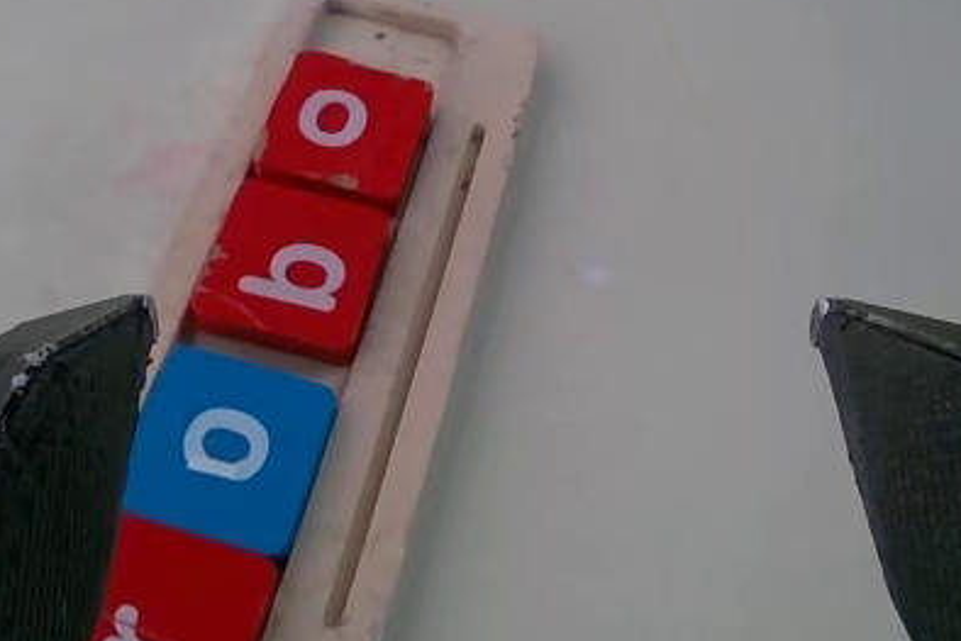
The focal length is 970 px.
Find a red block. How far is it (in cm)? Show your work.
Location: (347, 123)
Opposite edges: (274, 108), (417, 150)
Size in the image = sqrt((417 - 274)**2 + (150 - 108)**2) = 149 px
Real size ~ 3.1 cm
Distance from the camera = focal length * real size / size in the image = 970 * 3.1 / 149 = 20.2 cm
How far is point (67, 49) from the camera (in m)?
0.221
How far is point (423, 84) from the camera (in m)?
0.207
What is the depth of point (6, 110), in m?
0.211
